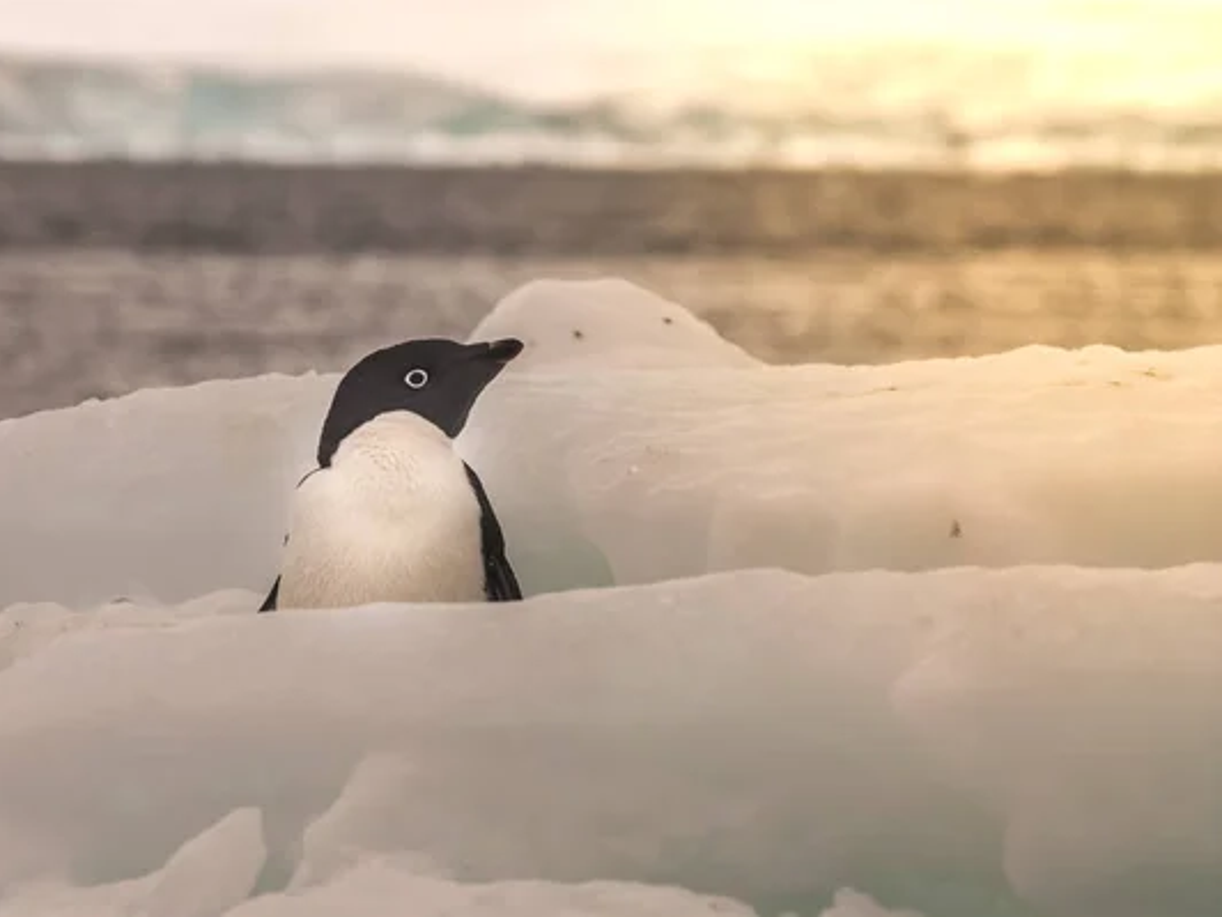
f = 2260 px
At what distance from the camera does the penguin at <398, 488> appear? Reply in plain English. From where the picture was taken, the penguin at <398, 488> is about 2085 mm away.
